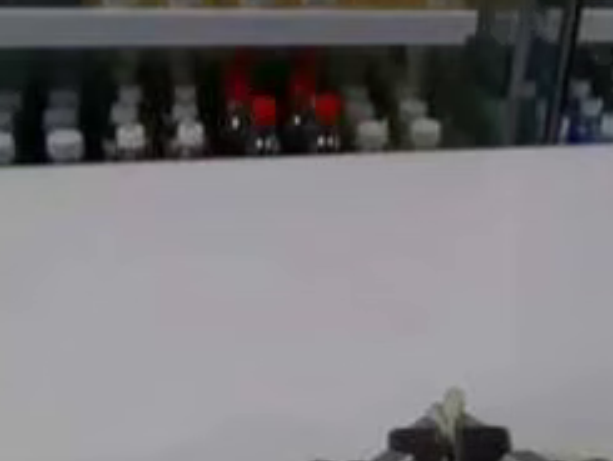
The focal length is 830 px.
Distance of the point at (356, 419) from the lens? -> Depth: 27.0 cm.
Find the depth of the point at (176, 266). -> Its depth is about 34.3 cm.
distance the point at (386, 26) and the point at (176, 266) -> Around 66.1 cm, point to point.
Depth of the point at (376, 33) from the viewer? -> Around 94.2 cm.
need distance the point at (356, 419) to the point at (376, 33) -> My estimate is 73.3 cm.
